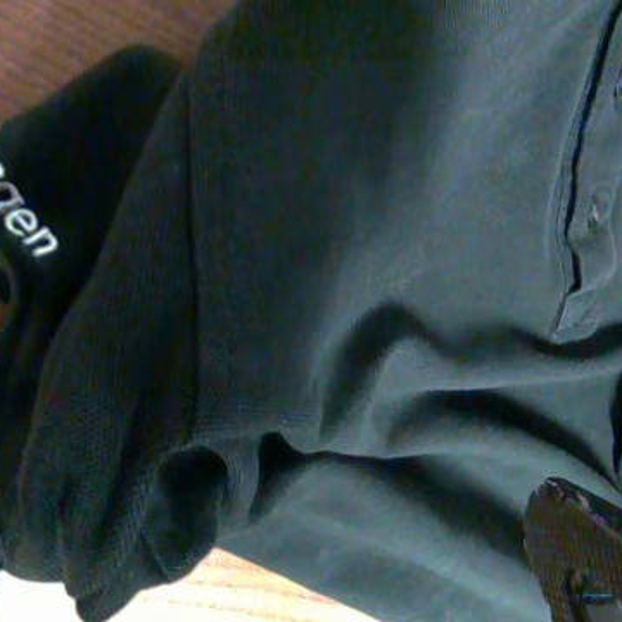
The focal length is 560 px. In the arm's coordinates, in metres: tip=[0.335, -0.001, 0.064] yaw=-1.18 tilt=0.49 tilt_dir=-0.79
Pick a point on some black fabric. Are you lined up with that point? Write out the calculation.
Black fabric: at (377, 311)
Going straight down, the gripper lands at: (200, 430)
Gap right in the picture: about 0.067 m
Gap up in the picture: about 0.012 m
Picture right, in the arm's axes = (cos(yaw), sin(yaw)) = (cos(-1.18), sin(-1.18)) = (0.381, -0.925)
Picture up, in the arm's axes = (-sin(yaw), cos(yaw)) = (0.925, 0.381)
Move = gap right * picture right + gap up * picture up = 0.067 * (0.381, -0.925) + 0.012 * (0.925, 0.381) = (0.037, -0.057) m
Target = tip + move = (0.335, -0.001) + (0.037, -0.057) = (0.372, -0.058) m
Length of the move = sqrt(0.037^2 + (-0.057)^2) = 0.068 m
Lined up (within 0.02 m)? 0.068 >= 0.02, so no
